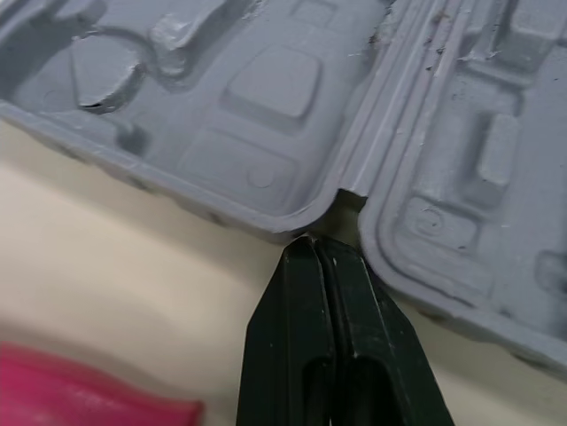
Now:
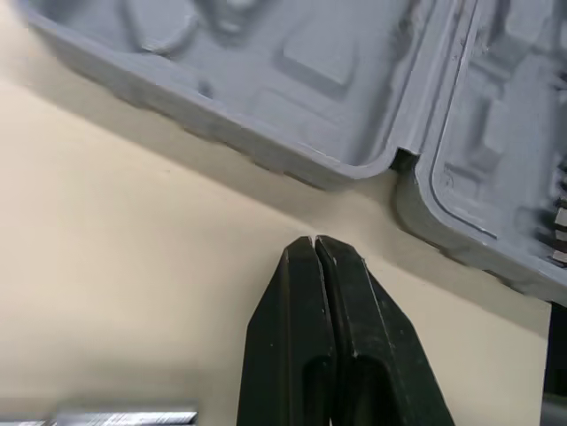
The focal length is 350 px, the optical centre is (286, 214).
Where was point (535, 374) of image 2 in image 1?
out of view
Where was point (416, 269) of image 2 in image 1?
out of view
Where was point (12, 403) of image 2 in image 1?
out of view
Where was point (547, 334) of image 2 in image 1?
out of view
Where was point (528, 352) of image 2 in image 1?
out of view
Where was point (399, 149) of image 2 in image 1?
moved
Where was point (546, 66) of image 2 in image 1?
out of view
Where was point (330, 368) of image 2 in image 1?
on the gripper
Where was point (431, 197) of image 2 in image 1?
moved
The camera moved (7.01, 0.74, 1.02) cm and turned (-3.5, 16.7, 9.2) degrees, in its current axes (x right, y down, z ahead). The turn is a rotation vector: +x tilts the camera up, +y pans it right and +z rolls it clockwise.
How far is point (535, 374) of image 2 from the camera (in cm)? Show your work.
Same point in image 1: out of view, so can't triangulate
Estimated depth ≈ 11.5 cm
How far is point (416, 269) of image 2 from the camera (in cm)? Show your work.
Same point in image 1: out of view, so can't triangulate
Estimated depth ≈ 11.7 cm
